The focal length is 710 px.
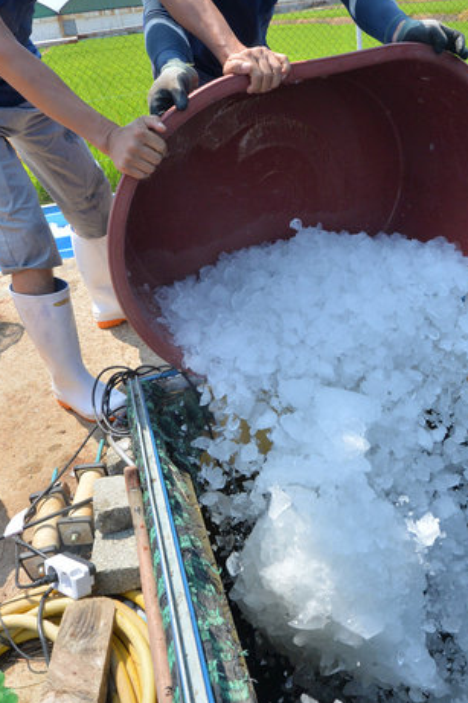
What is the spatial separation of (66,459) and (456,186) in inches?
61.6

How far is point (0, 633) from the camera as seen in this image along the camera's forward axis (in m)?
1.86

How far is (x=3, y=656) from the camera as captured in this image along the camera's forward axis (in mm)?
1886

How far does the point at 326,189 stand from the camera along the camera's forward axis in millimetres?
2213

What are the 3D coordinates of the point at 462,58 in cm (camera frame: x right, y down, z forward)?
(59, -76, 181)

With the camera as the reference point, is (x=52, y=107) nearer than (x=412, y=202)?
Yes

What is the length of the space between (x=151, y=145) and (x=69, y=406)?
4.43 ft

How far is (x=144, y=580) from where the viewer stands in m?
1.64

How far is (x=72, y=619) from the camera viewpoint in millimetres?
1803

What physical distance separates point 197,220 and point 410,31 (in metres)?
0.78

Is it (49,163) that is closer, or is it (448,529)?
(448,529)

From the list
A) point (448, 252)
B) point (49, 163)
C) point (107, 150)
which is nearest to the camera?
point (107, 150)

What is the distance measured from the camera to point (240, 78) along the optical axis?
1561 mm

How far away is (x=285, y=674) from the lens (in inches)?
78.3

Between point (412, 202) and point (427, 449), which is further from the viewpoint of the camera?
point (412, 202)

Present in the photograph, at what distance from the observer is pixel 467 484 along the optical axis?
2.01 meters

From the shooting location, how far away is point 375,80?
2054 millimetres

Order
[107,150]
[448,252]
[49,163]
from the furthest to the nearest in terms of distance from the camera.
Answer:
[49,163]
[448,252]
[107,150]

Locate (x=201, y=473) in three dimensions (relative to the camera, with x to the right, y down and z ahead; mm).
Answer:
(-82, 327, 1922)

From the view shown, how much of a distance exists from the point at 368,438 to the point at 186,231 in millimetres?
825

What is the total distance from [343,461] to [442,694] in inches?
35.6

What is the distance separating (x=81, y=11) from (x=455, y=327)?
157 feet

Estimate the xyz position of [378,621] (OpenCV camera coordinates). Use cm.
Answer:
(34, 63, 163)
